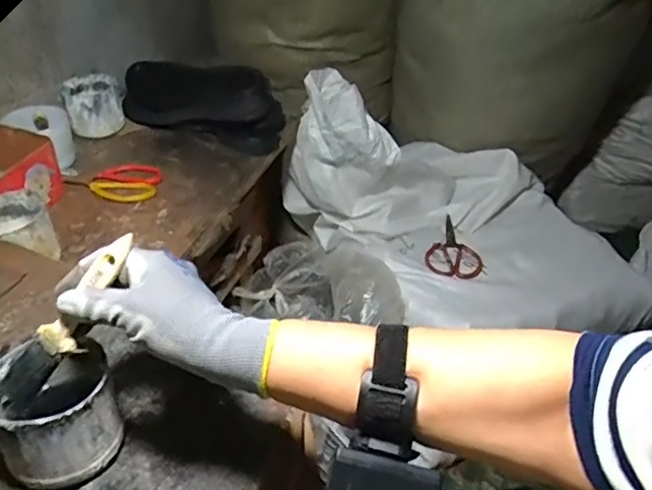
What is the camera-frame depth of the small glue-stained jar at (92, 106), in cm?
100.3
